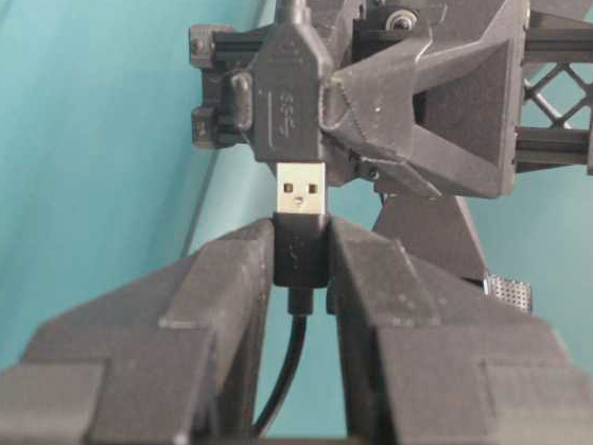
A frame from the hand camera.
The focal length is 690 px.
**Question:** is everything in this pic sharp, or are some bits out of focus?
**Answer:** the middle is fairly sharp, but the parts closest to the camera at the bottom are blurry.

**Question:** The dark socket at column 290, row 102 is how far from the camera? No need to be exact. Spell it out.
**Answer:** Twelve centimetres.

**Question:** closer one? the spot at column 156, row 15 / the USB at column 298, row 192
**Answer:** The USB at column 298, row 192.

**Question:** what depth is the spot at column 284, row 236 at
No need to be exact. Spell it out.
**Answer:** Fifteen centimetres.

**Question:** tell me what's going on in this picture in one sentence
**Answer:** dark gripper fingers are holding a black usb plug with a cable, lined up with a black connector on some dark mechanical hardware, over a teal background.

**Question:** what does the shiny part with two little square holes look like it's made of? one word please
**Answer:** metal

